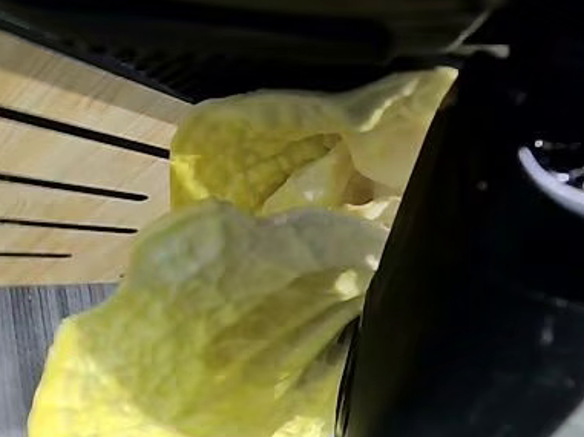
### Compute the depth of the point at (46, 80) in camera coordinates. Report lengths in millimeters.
303 mm

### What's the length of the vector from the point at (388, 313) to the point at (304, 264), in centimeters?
2.7 cm

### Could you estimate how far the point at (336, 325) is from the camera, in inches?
3.6 in

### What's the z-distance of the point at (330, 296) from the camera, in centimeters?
9.1 cm

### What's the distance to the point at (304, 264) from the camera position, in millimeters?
91 mm

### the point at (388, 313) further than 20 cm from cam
Nope

